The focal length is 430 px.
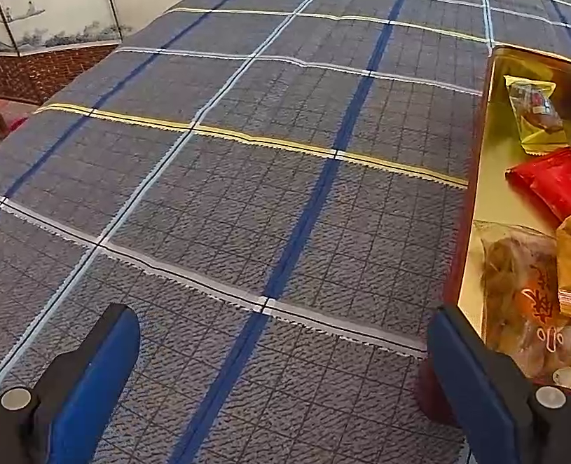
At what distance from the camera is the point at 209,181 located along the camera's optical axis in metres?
0.254

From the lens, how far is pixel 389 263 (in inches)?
8.07

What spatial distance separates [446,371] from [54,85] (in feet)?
5.381

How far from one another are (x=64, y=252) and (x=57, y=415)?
0.179 meters

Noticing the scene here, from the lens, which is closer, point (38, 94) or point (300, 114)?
point (300, 114)

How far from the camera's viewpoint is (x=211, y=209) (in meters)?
0.237

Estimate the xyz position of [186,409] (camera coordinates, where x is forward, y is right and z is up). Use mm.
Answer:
(164, -40, -73)

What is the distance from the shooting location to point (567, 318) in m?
0.151

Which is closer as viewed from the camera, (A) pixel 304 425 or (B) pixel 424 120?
(A) pixel 304 425

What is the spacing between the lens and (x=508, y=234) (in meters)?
0.181

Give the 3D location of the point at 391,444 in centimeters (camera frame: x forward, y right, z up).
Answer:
(15.0, 4.1, -8.3)

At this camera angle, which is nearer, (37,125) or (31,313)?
(31,313)

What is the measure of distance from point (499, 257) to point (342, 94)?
6.98 inches

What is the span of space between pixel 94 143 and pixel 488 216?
0.268 meters

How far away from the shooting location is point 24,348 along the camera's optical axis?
184mm

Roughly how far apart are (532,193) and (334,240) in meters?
0.124

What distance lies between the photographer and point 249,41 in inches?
14.97

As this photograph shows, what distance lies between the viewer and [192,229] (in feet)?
0.750

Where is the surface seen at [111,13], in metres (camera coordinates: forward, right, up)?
(1.080, -0.519, 0.634)

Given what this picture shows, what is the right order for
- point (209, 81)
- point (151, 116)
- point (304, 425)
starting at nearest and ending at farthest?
point (304, 425), point (151, 116), point (209, 81)

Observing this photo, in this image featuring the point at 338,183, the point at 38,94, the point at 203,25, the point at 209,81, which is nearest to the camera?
the point at 338,183

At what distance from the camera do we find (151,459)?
0.149 metres

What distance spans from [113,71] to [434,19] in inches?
13.00
